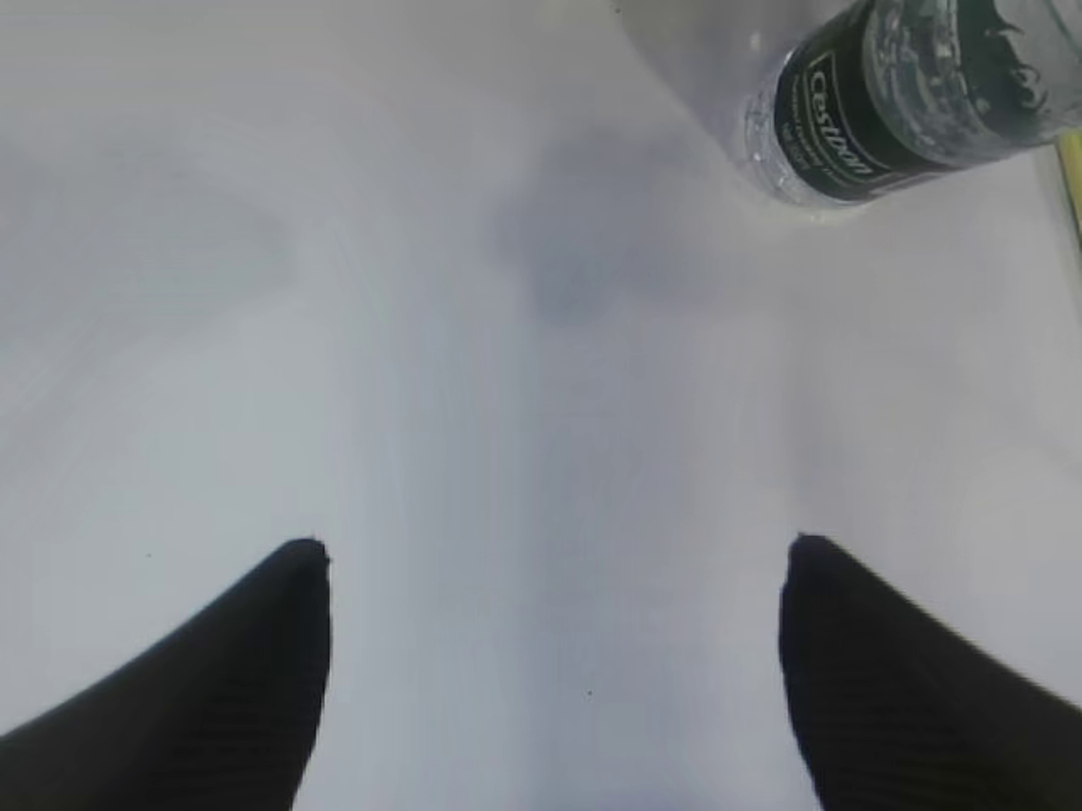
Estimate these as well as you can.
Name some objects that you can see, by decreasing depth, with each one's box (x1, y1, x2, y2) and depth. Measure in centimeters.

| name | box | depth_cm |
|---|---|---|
| yellow object | [1057, 130, 1082, 237] | 32.9 |
| green labeled water bottle | [744, 0, 1082, 206] | 22.3 |

